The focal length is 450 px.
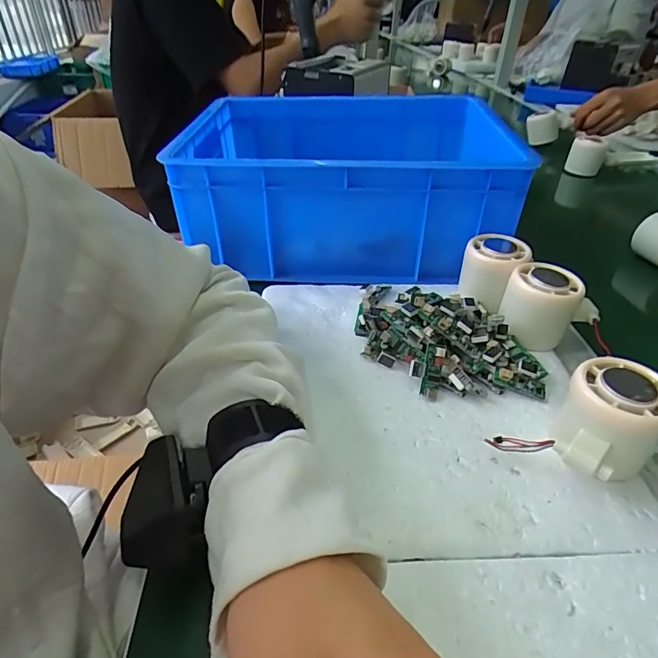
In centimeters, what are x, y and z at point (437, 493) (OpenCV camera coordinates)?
(6.4, 9.7, 26.7)

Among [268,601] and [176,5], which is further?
[176,5]

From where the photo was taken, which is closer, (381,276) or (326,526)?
(326,526)

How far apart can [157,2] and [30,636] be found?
90.1 centimetres

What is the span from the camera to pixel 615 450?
0.26m

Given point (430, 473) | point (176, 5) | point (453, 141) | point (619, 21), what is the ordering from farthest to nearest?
point (619, 21)
point (176, 5)
point (453, 141)
point (430, 473)

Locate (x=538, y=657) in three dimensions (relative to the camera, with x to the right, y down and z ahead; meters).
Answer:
(0.094, 0.148, 0.203)

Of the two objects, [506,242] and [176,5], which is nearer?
[506,242]

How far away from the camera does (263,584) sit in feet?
0.51

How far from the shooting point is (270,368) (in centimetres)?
25.6

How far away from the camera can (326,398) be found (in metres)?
0.33

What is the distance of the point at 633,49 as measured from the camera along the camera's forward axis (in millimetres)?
1214

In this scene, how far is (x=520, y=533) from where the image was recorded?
0.819 feet

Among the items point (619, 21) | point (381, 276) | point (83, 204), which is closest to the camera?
point (83, 204)

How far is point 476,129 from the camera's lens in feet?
1.76

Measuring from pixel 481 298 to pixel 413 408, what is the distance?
5.03 inches

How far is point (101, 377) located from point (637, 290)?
57.5 cm

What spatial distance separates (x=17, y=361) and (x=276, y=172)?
0.26 m

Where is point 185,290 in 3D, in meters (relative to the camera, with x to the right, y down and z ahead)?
(-0.088, -0.024, 0.279)

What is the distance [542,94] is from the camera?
115.2 cm

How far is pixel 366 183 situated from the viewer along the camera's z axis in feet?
1.28

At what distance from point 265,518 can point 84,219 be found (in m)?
0.17

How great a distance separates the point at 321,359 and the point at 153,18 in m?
0.75
